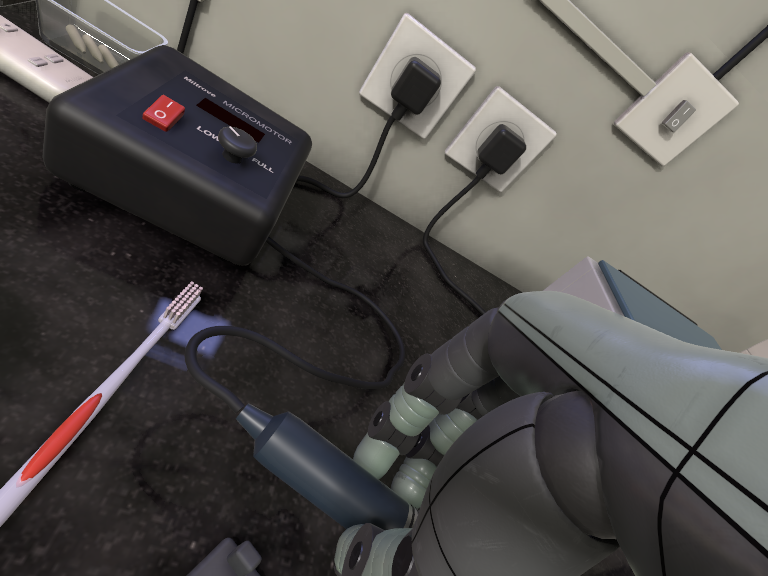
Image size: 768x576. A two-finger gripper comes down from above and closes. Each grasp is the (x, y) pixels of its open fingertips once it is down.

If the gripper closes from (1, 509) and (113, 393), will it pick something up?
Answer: No

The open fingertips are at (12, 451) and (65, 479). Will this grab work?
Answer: Yes

